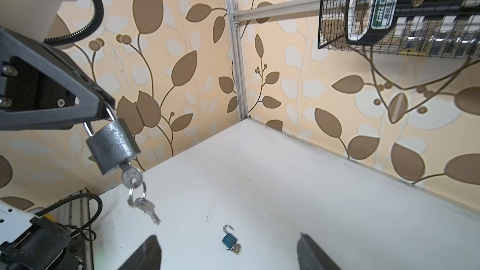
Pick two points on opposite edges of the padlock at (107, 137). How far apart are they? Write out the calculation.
Real size ≈ 3.1 cm
Edges: (89, 148), (127, 127)
Apparent size = √((127 − 89)² + (148 − 127)²) = 43 px
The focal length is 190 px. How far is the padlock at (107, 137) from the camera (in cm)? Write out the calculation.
Distance = focal length × real size ÷ apparent size = 190 × 3.1 ÷ 43 = 13.7 cm
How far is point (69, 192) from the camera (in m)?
0.638
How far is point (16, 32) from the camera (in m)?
0.132
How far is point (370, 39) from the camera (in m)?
0.345
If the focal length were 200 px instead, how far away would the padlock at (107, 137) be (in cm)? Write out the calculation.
Distance = focal length × real size ÷ apparent size = 200 × 3.1 ÷ 43 = 14.4 cm
